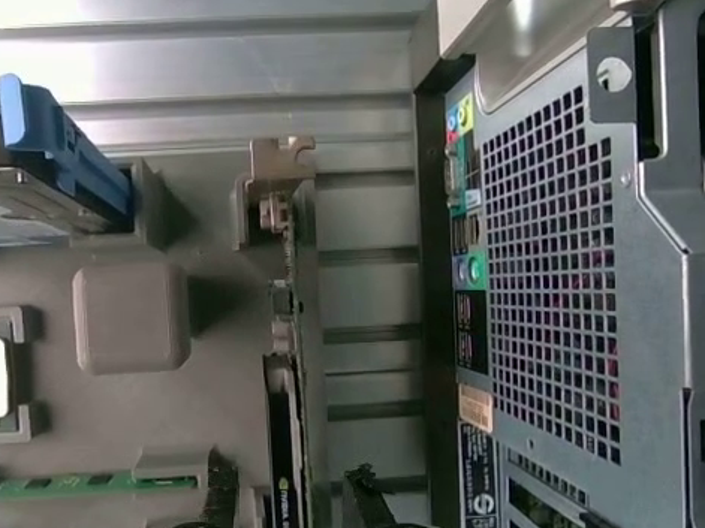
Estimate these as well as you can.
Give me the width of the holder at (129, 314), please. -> about 0.030 meters
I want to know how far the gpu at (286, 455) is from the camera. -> about 0.221 meters
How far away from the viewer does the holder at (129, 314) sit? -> about 0.154 meters
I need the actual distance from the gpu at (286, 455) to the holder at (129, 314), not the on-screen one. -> about 0.096 meters
